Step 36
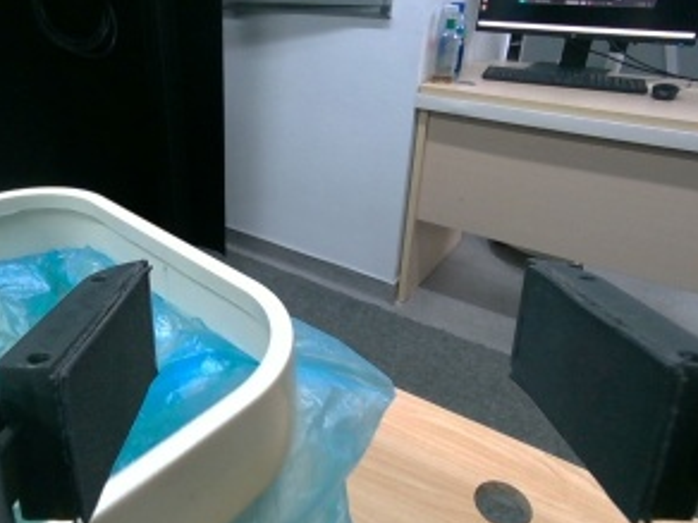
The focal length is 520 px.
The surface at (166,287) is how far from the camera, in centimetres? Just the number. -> 19.7
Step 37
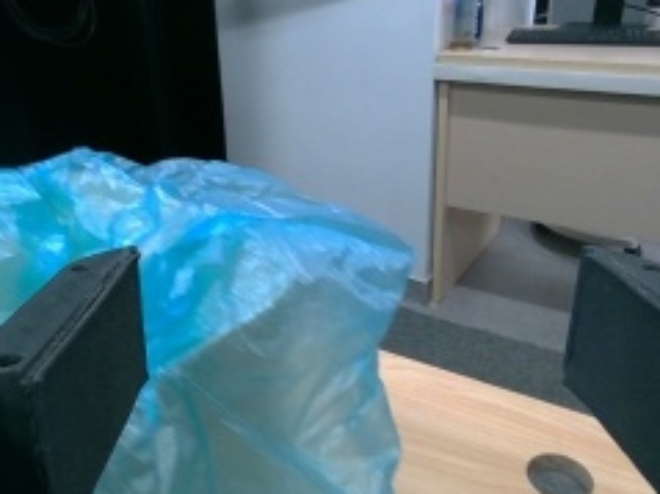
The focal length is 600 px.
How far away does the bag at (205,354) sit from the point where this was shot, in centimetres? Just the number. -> 14.3
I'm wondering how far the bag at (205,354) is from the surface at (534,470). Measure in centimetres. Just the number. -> 42.4
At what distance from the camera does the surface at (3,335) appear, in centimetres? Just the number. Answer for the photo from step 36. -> 19.1
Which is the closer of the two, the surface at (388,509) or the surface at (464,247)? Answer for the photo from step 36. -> surface at (388,509)
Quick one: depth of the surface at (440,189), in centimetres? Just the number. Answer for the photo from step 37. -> 166.3
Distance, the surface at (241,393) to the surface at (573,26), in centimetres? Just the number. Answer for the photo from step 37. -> 182.4
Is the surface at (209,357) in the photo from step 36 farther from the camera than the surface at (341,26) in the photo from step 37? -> no
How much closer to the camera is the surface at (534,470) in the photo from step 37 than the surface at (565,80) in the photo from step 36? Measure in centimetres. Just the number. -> 105.4
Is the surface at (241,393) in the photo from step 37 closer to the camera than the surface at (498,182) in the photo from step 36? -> yes
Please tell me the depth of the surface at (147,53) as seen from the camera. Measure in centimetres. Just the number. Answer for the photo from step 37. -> 154.7
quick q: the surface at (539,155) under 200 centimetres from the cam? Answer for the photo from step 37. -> yes
